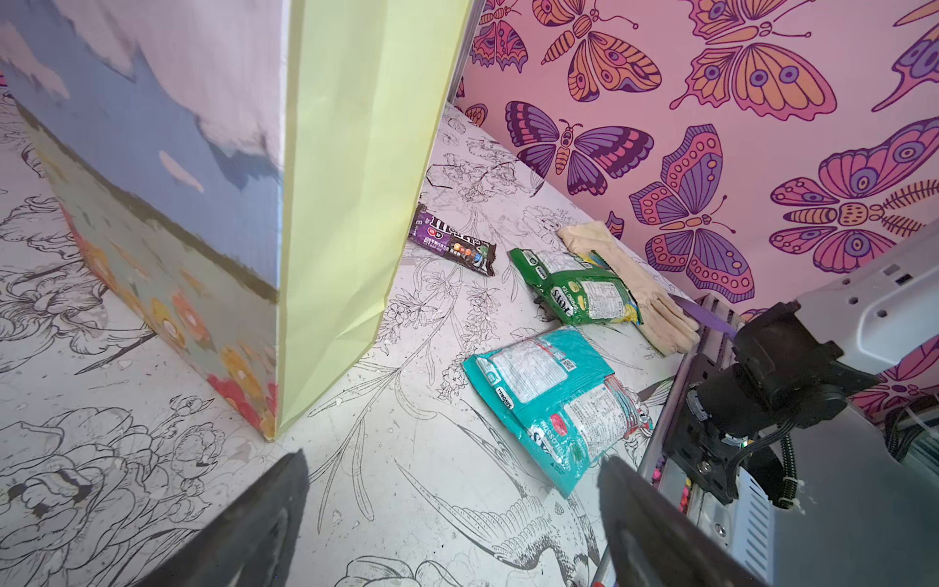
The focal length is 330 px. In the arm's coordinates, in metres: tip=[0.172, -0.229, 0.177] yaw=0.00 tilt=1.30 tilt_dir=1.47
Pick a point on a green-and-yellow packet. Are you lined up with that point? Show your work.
Green-and-yellow packet: at (578, 286)
Going straight down, the gripper lands at: (362, 573)
Error right in the image ≈ 0.211 m
Error up in the image ≈ 0.268 m
Image right, in the arm's axes = (cos(yaw), sin(yaw)) = (cos(0.00), sin(0.00)) = (1.000, 0.000)
Image up, in the arm's axes = (-sin(yaw), cos(yaw)) = (0.000, 1.000)
Move = error right · image right + error up · image up = 0.211 · (1.000, 0.000) + 0.268 · (0.000, 1.000) = (0.211, 0.268) m
Target = tip + move = (0.172, -0.229) + (0.211, 0.268) = (0.383, 0.039) m
Length of the move = √(0.211² + 0.268²) = 0.341 m
Lined up (within 0.02 m)? 0.341 ≥ 0.02, so no
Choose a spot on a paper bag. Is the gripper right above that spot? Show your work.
Paper bag: at (345, 177)
Going straight down, the gripper lands at: (362, 573)
Error right in the image ≈ -0.055 m
Error up in the image ≈ 0.091 m
Image right, in the arm's axes = (cos(yaw), sin(yaw)) = (cos(0.00), sin(0.00)) = (1.000, 0.000)
Image up, in the arm's axes = (-sin(yaw), cos(yaw)) = (0.000, 1.000)
Move = error right · image right + error up · image up = -0.055 · (1.000, 0.000) + 0.091 · (0.000, 1.000) = (-0.055, 0.091) m
Target = tip + move = (0.172, -0.229) + (-0.055, 0.091) = (0.117, -0.138) m
Length of the move = √((-0.055)² + 0.091²) = 0.106 m
Lined up (within 0.02 m)? 0.106 ≥ 0.02, so no
